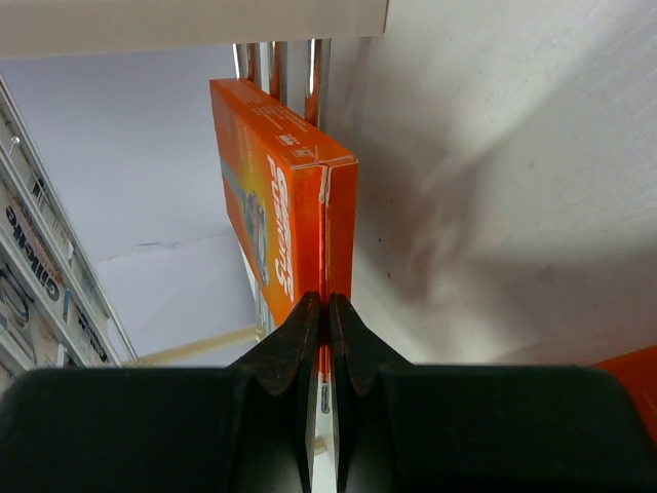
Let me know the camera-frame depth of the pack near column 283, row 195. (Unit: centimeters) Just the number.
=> 14.4
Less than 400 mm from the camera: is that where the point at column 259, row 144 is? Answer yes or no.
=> Yes
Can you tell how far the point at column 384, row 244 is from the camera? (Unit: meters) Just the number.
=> 0.203
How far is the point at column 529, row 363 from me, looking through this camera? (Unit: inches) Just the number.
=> 4.9
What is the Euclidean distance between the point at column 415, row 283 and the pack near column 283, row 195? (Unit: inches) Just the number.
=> 3.0
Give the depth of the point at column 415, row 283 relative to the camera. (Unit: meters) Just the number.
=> 0.183
